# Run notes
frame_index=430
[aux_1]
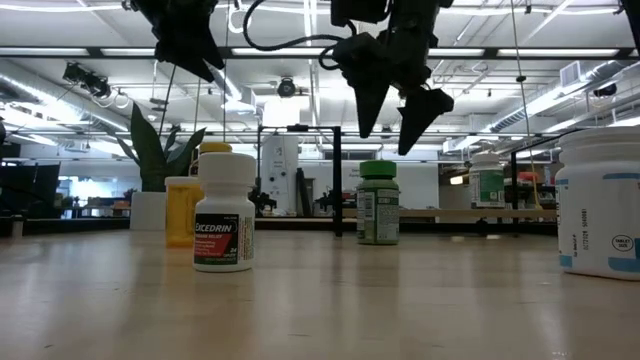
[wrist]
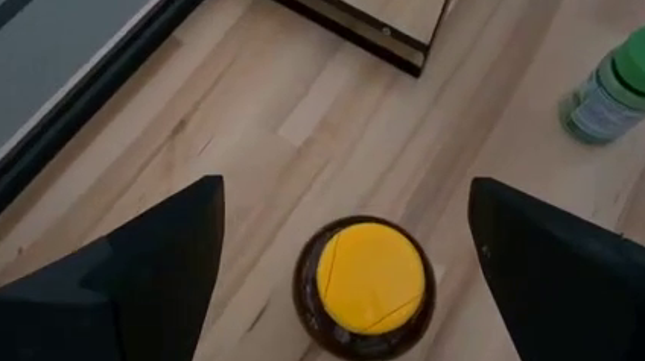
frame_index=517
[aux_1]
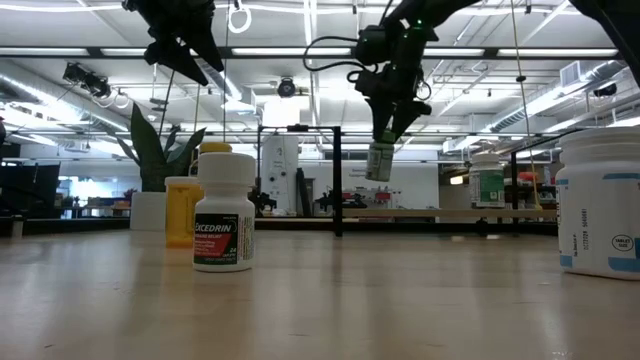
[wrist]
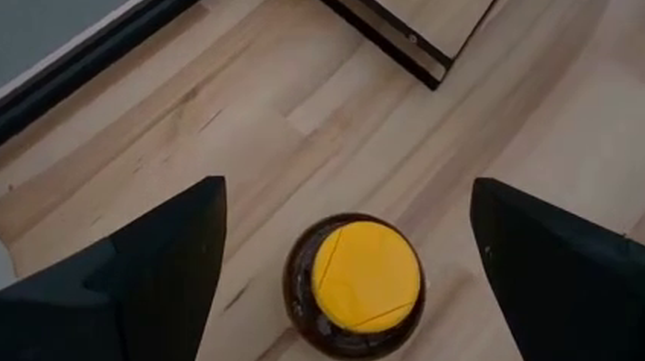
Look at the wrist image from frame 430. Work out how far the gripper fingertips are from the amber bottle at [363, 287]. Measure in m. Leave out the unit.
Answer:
0.116
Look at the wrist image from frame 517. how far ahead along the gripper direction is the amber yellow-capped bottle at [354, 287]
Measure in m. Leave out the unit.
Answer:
0.077
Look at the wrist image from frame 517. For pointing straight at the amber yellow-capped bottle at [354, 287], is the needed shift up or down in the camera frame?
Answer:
down
